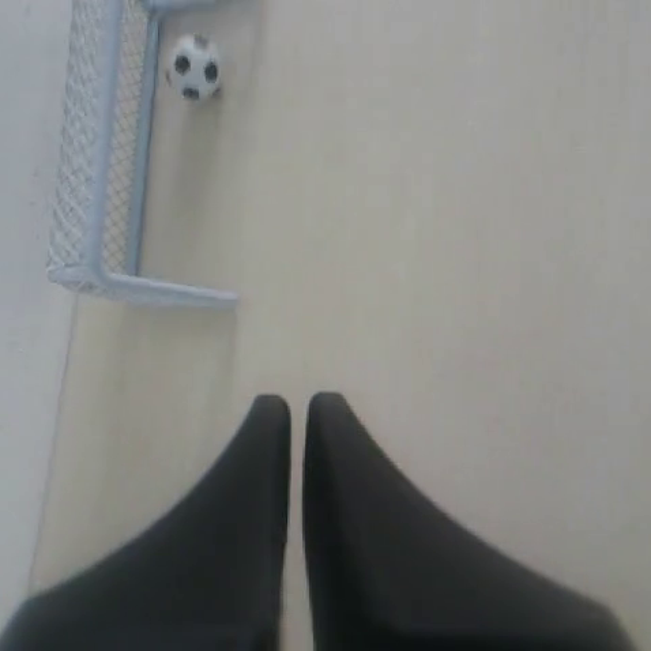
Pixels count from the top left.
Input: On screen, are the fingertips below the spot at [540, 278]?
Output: Yes.
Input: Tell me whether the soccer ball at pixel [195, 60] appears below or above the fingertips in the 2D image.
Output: In the 2D image, the soccer ball at pixel [195, 60] is above the fingertips.
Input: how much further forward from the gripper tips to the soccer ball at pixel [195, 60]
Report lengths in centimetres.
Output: 37.5 centimetres or so.
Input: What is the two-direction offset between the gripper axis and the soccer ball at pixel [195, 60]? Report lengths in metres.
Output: The sideways and vertical offset from the gripper's axis to the soccer ball at pixel [195, 60] is 0.071 metres to the left and 0.062 metres up.
